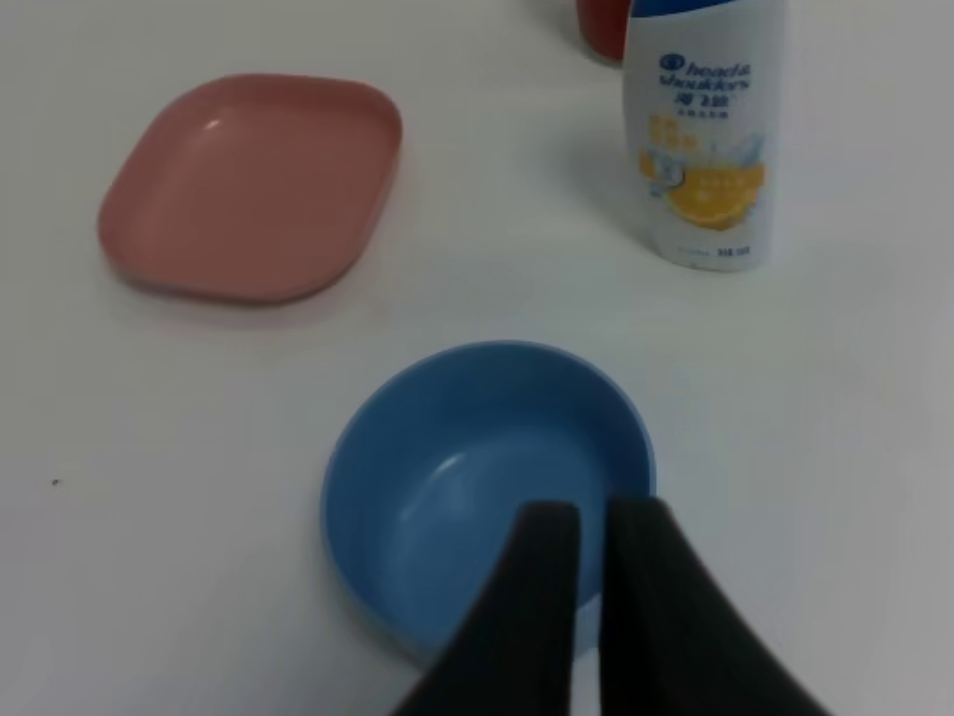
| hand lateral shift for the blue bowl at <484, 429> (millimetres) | 26 left |
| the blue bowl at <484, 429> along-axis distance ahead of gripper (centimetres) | 26 |
